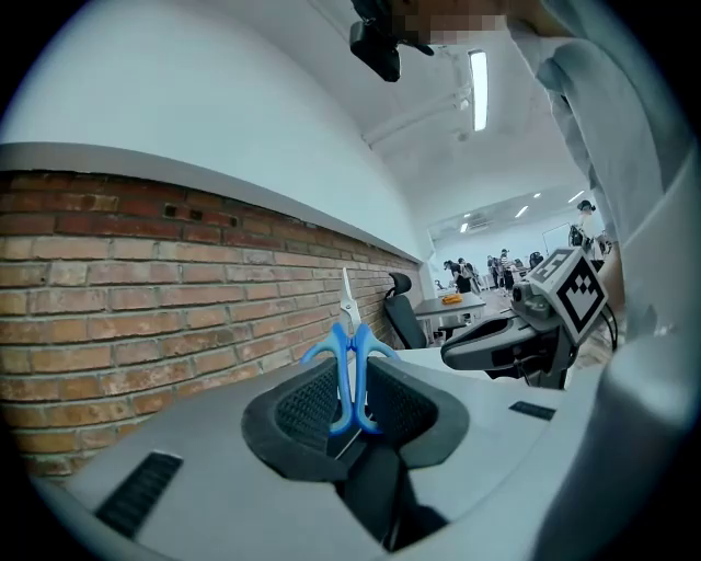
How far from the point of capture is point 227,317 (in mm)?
414

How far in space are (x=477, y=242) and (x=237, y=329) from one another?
19.158 feet

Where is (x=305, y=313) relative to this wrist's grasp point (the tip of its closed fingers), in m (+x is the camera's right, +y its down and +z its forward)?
(-0.196, 0.078, 0.554)

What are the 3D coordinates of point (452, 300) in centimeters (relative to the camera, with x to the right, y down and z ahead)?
(131.9, 24.3, 194.8)

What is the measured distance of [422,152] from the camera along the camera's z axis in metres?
2.196

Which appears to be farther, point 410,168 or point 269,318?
point 410,168

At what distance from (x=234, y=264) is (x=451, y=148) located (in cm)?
337.6

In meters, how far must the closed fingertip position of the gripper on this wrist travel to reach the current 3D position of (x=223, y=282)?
0.510

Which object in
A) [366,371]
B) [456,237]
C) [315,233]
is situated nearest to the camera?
[366,371]

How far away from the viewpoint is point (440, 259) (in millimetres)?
4710

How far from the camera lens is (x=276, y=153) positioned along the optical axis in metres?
0.572

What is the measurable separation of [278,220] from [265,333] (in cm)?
48.3

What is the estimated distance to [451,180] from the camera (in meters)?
2.523

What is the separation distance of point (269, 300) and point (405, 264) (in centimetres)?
216.9

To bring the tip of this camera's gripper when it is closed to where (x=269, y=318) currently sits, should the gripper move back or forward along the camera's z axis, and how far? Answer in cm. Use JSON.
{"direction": "forward", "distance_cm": 41.9}

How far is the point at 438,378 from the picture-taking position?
69 mm

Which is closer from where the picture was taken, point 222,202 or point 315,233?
point 222,202

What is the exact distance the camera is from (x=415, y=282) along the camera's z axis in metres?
2.700

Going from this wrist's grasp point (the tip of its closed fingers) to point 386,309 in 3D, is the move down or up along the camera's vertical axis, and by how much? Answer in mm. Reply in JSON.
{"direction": "down", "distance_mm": 151}

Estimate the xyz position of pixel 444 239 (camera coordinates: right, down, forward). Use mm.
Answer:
(2878, -1318, 4658)

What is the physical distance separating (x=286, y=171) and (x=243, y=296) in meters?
0.528

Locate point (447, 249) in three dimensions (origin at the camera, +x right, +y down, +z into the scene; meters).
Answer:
(2.966, -1.008, 4.643)

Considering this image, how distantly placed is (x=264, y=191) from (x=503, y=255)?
5.932 metres

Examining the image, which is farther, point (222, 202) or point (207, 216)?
point (222, 202)

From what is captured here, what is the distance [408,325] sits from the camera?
49.66 inches

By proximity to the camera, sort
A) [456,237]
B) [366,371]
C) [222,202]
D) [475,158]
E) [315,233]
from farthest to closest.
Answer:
[456,237]
[475,158]
[315,233]
[222,202]
[366,371]

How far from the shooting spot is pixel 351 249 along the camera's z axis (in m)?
1.167
